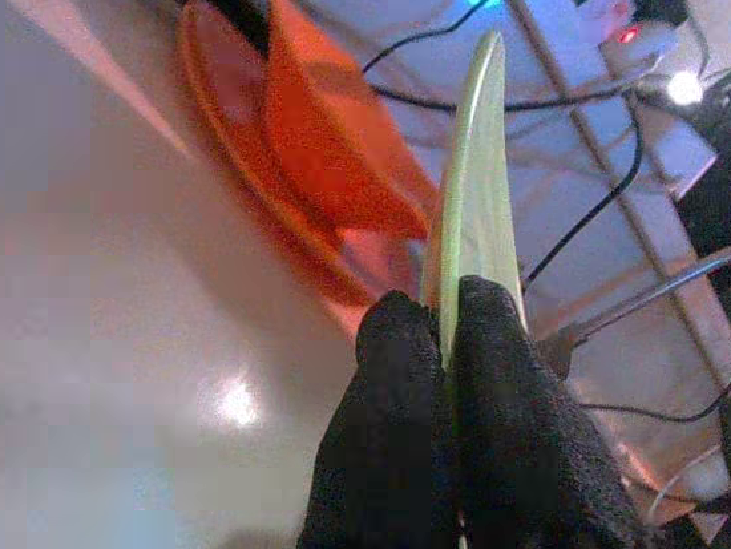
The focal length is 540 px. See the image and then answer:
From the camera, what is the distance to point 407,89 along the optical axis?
462mm

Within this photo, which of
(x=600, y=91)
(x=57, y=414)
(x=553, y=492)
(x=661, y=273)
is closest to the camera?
(x=553, y=492)

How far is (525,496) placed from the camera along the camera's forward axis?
0.188ft

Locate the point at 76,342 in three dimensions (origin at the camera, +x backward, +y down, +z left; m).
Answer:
(-0.134, 0.017, 0.070)

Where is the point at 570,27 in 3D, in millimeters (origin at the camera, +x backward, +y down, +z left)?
(-447, -210, -174)

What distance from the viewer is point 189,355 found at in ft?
0.533

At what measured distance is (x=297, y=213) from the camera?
11.57 inches

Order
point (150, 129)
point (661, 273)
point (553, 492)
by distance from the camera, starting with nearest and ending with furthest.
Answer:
point (553, 492) < point (150, 129) < point (661, 273)

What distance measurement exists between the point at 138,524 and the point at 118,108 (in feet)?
0.527

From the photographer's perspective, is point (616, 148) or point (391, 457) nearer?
point (391, 457)

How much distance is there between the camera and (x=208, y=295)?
0.186m

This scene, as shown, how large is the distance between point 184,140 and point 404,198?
0.106 metres

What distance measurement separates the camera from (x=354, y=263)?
33.2 centimetres

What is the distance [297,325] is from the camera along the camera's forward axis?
0.743ft

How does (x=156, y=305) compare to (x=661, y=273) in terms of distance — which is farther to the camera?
(x=661, y=273)

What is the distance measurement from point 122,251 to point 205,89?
0.128 metres

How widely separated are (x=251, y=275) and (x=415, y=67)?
12.08 inches

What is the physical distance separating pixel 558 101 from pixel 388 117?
17.0 centimetres

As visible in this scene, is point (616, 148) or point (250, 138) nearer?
point (250, 138)

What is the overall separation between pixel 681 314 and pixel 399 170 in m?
0.477

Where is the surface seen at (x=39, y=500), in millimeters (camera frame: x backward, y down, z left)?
(-107, 44, 63)

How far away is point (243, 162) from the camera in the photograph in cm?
25.4

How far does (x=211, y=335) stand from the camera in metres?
0.176
